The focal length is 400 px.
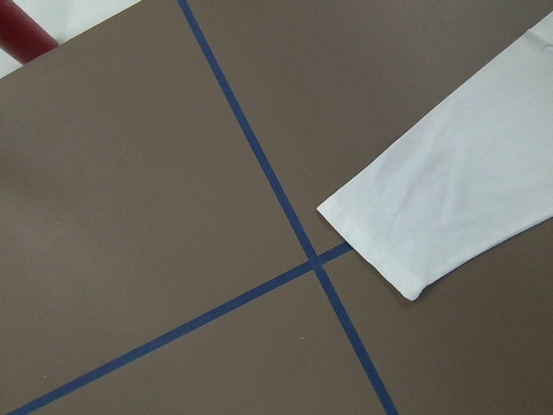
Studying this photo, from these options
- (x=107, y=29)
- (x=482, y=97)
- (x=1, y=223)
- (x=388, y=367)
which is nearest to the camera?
(x=388, y=367)

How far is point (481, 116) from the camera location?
421mm

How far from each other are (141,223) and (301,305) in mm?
200

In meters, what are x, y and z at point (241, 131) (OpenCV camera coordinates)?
(-0.040, -0.089, 0.458)

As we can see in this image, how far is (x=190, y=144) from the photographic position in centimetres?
46.3

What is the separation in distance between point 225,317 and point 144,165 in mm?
198

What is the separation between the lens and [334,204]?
42.3 cm

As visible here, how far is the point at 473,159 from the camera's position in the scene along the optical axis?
1.354 feet

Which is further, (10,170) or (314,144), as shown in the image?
(10,170)

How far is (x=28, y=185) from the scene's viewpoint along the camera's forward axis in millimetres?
483

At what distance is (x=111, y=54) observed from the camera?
1.664 feet

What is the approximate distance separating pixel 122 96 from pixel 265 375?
36.3 centimetres

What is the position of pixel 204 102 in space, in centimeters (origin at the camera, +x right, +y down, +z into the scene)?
(-8.5, -12.6, 47.3)

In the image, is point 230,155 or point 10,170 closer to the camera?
point 230,155

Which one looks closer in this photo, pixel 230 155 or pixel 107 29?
pixel 230 155

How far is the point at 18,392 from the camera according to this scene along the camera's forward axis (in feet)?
1.406

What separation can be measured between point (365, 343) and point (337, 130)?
0.224 meters

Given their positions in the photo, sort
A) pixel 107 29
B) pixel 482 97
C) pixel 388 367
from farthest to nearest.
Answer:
1. pixel 107 29
2. pixel 482 97
3. pixel 388 367

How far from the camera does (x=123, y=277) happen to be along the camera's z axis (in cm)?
44.0

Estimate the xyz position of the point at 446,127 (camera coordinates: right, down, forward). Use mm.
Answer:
(179, -87, 425)

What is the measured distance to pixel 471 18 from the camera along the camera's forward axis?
447mm

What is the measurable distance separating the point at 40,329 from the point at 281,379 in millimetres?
271

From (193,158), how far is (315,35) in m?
0.202
